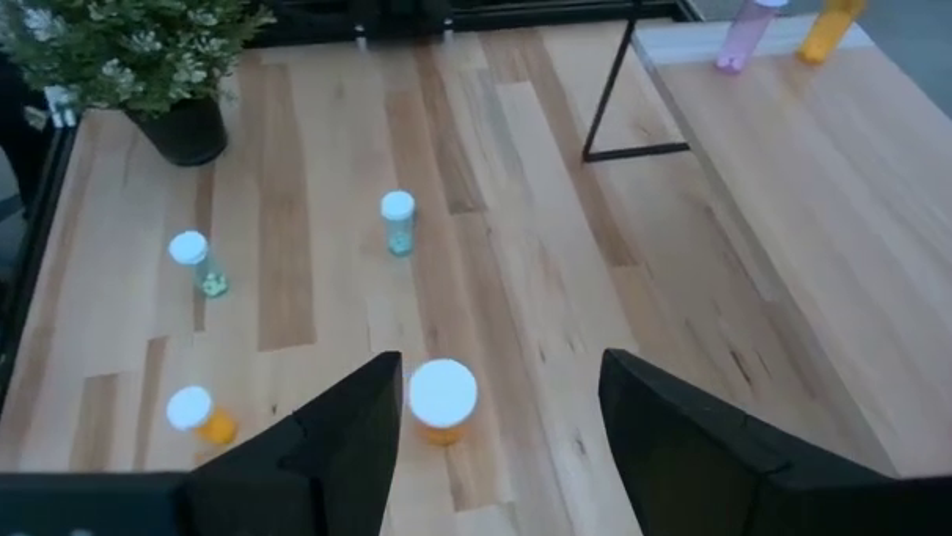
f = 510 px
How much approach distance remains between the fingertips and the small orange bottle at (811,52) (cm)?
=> 33.9
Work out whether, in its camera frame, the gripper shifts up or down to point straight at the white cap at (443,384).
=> down
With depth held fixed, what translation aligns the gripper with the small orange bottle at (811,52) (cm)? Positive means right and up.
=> (+26.7, +9.0)
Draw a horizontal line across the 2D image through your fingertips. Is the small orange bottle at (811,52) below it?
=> no
